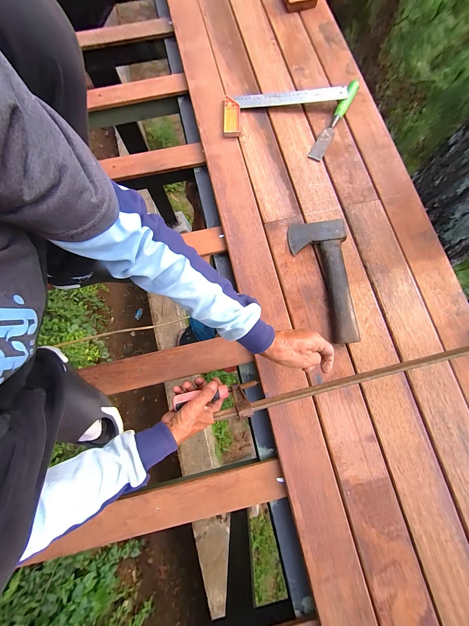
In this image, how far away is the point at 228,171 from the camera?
1.816 feet

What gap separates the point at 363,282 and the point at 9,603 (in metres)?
2.31

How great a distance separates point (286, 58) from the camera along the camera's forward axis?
0.63m

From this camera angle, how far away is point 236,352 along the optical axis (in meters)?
0.48

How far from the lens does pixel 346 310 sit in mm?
440

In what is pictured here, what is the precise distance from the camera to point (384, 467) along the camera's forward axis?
0.41 metres

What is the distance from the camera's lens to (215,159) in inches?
22.01

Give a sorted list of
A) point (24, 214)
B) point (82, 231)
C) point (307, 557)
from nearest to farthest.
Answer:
point (24, 214), point (82, 231), point (307, 557)

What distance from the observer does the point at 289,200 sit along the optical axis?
529mm

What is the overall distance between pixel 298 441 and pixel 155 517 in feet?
0.95

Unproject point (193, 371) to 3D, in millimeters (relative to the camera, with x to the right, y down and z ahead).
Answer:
(-85, 119, 470)

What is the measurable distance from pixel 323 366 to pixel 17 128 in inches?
16.45

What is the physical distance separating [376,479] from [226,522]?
2.33 metres

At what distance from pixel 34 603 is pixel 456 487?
2.34 metres

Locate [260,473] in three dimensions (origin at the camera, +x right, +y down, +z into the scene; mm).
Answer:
(48, 295, 423)

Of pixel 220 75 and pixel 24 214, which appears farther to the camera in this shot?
pixel 220 75

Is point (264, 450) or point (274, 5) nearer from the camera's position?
point (264, 450)

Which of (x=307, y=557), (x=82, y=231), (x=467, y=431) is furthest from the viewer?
(x=467, y=431)

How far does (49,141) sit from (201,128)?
1.705ft

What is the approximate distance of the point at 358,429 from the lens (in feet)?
1.40

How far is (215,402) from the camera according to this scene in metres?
0.43

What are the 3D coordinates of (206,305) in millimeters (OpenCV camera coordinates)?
(-36, -10, 297)

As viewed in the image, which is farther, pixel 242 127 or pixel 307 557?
pixel 242 127
